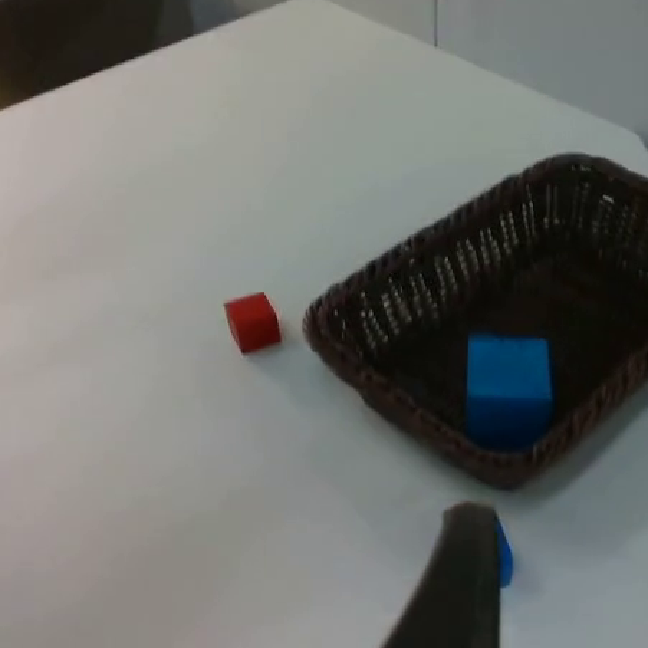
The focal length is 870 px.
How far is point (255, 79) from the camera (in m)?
0.940
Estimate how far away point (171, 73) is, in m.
0.946
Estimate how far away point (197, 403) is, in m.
0.591
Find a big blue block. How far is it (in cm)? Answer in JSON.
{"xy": [510, 397], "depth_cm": 50.8}
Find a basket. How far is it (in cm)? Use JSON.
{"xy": [578, 253], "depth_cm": 70.0}
